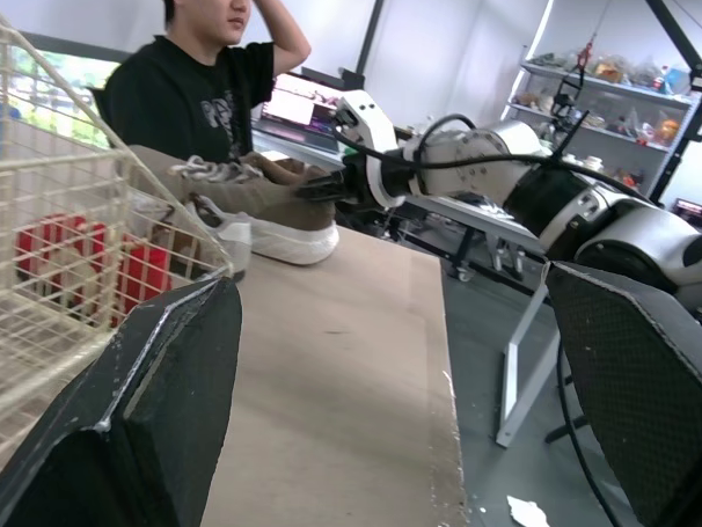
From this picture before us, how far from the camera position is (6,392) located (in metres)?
0.243

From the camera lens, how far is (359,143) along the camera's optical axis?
1.445 ft

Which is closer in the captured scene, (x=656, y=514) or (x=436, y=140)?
(x=656, y=514)

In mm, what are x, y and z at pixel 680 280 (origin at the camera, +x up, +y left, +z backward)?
(-10, -195, -274)

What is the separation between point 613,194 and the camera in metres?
0.323

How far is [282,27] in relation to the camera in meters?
0.956

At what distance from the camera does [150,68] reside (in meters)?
0.842

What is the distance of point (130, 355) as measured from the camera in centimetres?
6.4

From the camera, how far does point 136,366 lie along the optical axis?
0.062m

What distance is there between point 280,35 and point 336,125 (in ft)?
2.047

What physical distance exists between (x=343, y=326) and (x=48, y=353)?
22.7 centimetres

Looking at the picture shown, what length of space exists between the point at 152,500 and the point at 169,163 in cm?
50.0

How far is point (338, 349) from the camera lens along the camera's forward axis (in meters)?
0.386

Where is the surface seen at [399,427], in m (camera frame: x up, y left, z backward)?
(-0.113, -0.033, -0.318)

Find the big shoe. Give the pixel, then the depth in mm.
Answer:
(263, 202), 477 mm

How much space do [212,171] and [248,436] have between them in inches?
12.11

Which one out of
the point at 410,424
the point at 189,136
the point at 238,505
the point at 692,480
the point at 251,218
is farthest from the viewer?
the point at 189,136

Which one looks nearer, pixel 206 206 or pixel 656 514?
pixel 656 514
